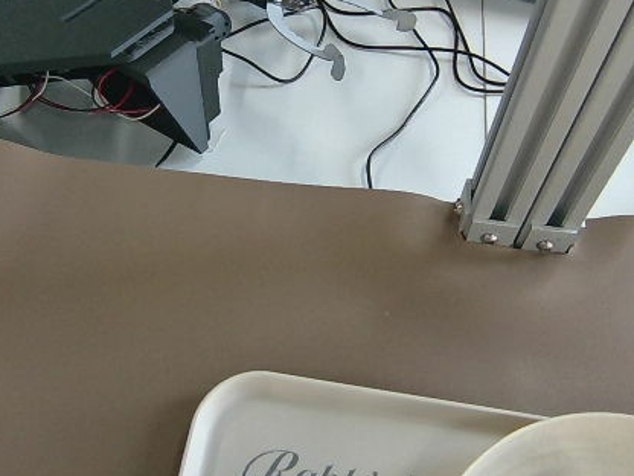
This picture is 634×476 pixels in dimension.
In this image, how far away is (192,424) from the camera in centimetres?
36.0

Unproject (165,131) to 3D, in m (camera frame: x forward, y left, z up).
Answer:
(0.595, 0.130, 0.091)

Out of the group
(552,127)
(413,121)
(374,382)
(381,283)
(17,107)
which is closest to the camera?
(552,127)

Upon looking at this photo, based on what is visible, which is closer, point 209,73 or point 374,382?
point 374,382

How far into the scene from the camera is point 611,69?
317mm

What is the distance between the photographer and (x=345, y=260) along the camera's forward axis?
1.408ft

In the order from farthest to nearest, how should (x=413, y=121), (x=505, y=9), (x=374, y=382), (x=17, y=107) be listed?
(x=505, y=9), (x=413, y=121), (x=17, y=107), (x=374, y=382)

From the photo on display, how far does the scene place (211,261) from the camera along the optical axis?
1.394ft

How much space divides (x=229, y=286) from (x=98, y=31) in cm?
22.0

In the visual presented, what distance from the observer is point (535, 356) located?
1.313 ft

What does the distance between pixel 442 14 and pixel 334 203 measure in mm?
353

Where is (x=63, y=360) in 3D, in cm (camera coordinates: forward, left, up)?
(38.7, 14.1, -6.8)

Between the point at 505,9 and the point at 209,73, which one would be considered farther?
the point at 505,9

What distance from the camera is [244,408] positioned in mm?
376

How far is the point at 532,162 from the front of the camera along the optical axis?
0.376 m

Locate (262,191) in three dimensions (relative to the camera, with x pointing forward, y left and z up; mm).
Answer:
(454, 35, 30)

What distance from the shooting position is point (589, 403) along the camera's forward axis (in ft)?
1.270

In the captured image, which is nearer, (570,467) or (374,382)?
(570,467)

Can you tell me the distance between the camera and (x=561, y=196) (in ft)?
1.314

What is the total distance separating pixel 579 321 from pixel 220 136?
1.107 feet

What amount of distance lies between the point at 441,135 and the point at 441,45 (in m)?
0.118

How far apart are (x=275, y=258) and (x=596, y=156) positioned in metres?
0.187

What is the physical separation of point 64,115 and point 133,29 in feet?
0.524
